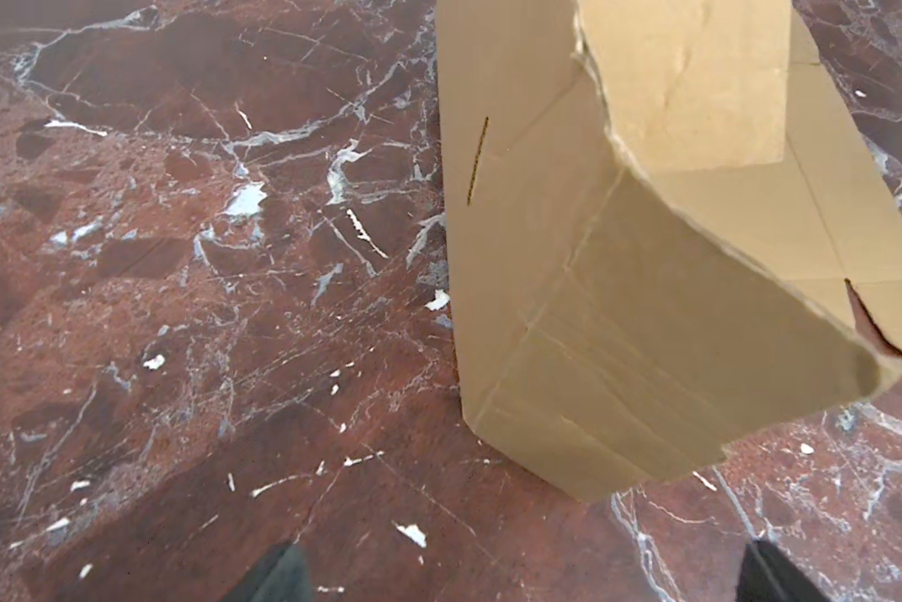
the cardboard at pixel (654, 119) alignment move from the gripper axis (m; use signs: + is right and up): +0.028, +0.056
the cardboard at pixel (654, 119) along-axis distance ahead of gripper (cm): 5.9
